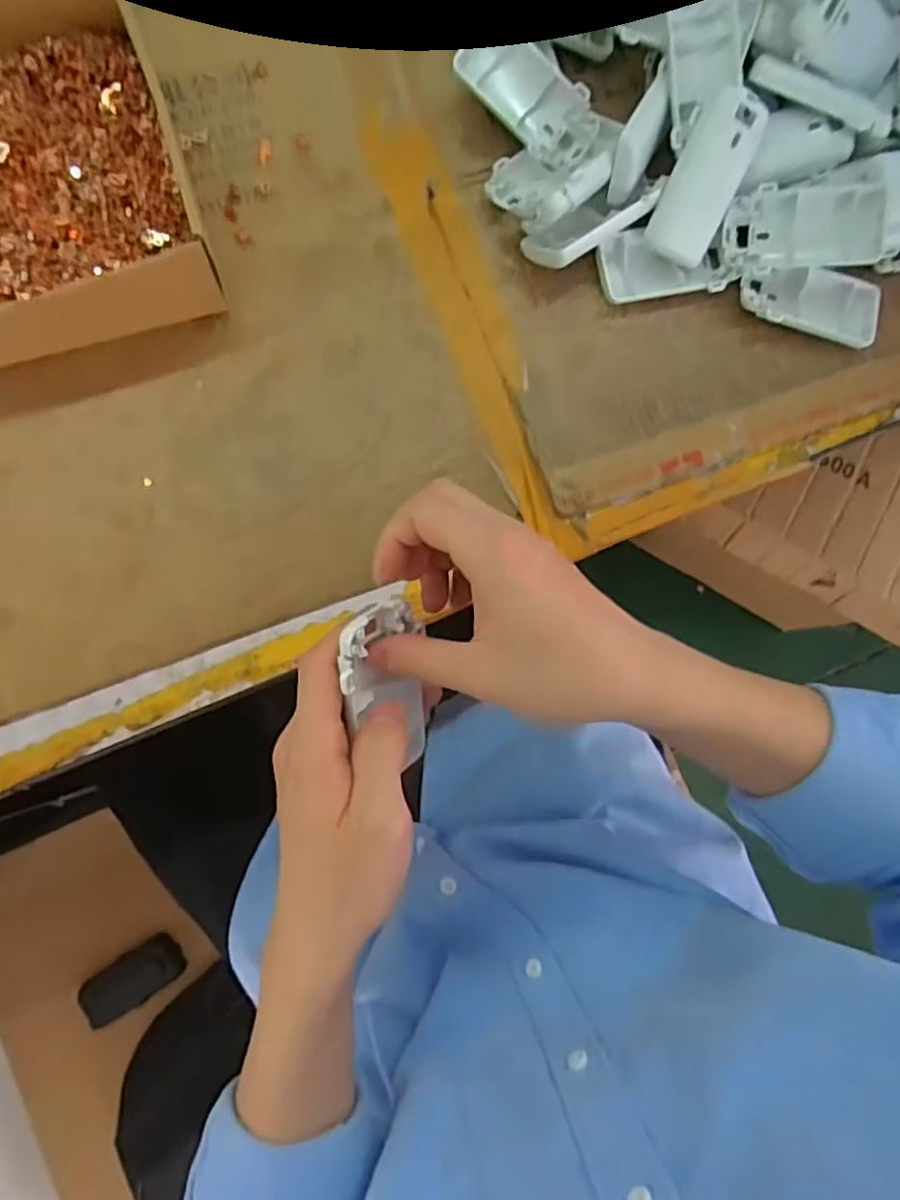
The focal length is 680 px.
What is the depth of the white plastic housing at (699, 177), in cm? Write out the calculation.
Opposite edges: (750, 89), (665, 258)
Actual span: about 11.7 cm
Span in the image = sqrt((750 - 665)^2 + (258 - 89)^2) = 189 px
Distance = focal length * actual span / span in the image = 680 * 11.7 / 189 = 42.1 cm
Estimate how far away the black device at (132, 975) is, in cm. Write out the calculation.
Opposite edges: (83, 1015), (179, 944)
Actual span: about 13.0 cm
Span in the image = sqrt((179 - 83)^2 + (1015 - 944)^2) = 119 px
Distance = focal length * actual span / span in the image = 680 * 13.0 / 119 = 74.3 cm
